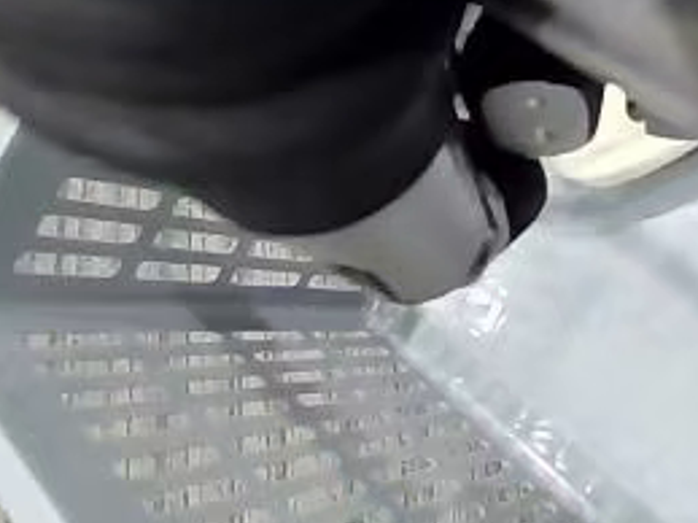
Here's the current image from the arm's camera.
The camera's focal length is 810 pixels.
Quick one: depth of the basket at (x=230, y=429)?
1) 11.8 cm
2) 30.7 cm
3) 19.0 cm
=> 2) 30.7 cm
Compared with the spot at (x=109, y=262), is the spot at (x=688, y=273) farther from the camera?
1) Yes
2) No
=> 1) Yes
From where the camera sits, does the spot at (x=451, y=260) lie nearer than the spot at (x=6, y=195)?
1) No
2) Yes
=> 2) Yes
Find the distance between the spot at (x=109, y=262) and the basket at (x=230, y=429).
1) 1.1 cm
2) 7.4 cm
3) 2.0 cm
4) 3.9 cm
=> 2) 7.4 cm
